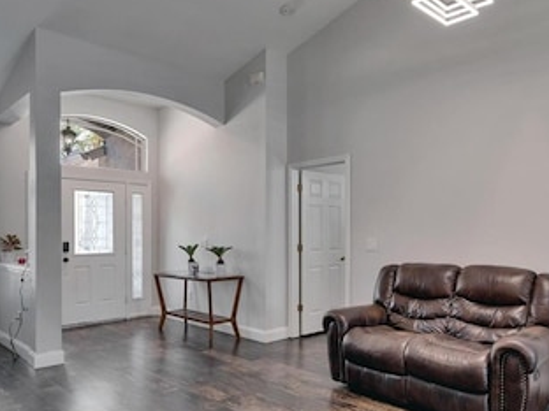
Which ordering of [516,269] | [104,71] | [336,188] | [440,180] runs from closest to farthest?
[516,269], [440,180], [104,71], [336,188]

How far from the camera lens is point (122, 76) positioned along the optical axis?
5131mm

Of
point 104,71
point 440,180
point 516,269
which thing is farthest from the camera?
point 104,71

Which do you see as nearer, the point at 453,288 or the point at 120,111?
the point at 453,288

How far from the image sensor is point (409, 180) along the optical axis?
447cm

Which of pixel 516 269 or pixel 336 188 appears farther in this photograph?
pixel 336 188

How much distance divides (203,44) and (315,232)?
2444mm

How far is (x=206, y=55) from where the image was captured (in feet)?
17.9

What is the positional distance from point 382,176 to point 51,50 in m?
3.32

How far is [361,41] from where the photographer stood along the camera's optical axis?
497 cm

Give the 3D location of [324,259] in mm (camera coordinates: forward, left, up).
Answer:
(5875, -636, -678)

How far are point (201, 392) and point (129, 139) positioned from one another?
4.58 metres

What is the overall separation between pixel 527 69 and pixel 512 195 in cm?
99

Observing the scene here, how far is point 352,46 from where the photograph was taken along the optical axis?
199 inches

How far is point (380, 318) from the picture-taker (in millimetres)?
3970

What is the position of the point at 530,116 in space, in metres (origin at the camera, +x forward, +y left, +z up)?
(3.68, -2.00, 0.68)

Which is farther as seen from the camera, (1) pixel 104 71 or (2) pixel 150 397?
(1) pixel 104 71

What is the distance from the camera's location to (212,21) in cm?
496

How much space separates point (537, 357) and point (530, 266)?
105 cm

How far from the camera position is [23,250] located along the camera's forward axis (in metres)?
5.81

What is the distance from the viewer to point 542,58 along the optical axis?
3652 millimetres

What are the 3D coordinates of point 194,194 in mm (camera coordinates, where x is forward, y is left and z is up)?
(6603, 1063, 134)

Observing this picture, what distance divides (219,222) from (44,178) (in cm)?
218
